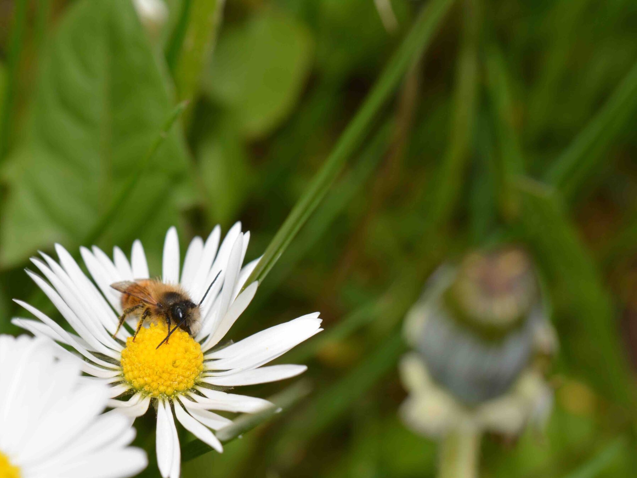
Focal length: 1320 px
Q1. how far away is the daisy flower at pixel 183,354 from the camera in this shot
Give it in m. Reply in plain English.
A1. Looking through the camera, the daisy flower at pixel 183,354 is about 0.104 meters away.

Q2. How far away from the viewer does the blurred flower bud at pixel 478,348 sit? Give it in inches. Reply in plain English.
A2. The estimated depth of the blurred flower bud at pixel 478,348 from the camera is 4.8 inches.

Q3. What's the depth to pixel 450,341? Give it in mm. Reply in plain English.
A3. Relative to the camera, pixel 450,341 sits at a depth of 123 millimeters.

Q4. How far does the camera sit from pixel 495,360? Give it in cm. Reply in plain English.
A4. The distance from the camera to pixel 495,360 is 12.2 centimeters.

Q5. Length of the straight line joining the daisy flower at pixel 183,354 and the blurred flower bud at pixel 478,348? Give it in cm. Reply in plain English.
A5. The actual distance between the daisy flower at pixel 183,354 and the blurred flower bud at pixel 478,348 is close to 3.3 centimeters.

